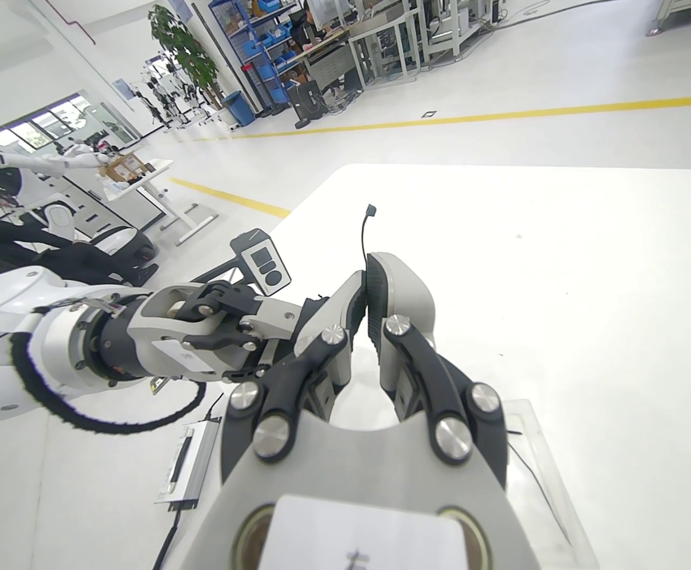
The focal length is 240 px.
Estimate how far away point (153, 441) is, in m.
1.119
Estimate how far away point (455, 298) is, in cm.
32.7
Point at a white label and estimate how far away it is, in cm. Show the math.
Location: (310, 533)
Opposite edges: (269, 532), (462, 532)
Span in pixels = 462 − 269 = 193 px
True span ≈ 3.5 cm
Distance = focal length × true span / span in pixels = 240 × 3.5 / 193 = 4.4 cm
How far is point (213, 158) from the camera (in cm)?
402.0
